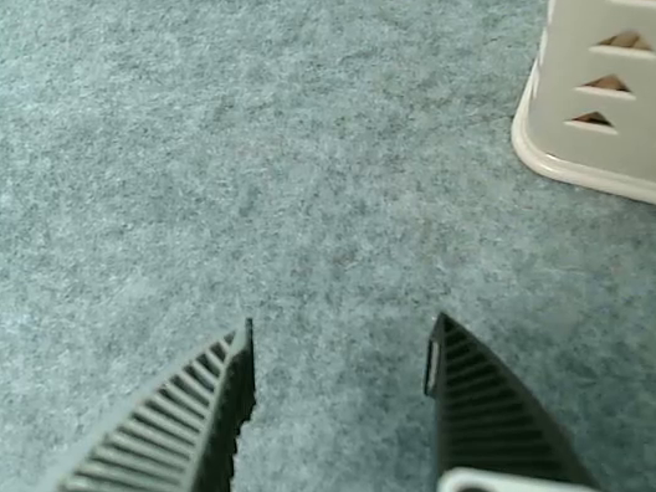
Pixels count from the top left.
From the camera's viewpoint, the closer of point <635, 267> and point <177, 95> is point <635, 267>.
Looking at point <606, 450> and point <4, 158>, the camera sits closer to point <606, 450>.
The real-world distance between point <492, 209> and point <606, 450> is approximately 6.7 cm.
